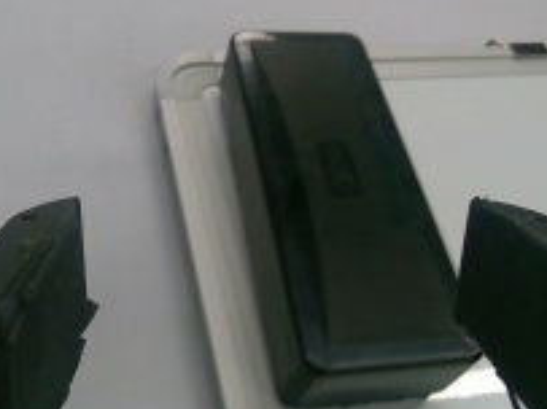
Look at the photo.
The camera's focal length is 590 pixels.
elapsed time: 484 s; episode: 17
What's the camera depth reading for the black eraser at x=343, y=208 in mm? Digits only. 182
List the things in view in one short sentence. A black whiteboard eraser, part of a framed whiteboard, a pale surface and two dark gripper fingers are in view.
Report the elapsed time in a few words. 484 s
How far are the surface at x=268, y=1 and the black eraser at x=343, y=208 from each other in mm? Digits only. 148
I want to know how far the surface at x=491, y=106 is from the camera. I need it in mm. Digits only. 264
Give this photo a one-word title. Eraser
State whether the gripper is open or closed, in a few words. The gripper is open.
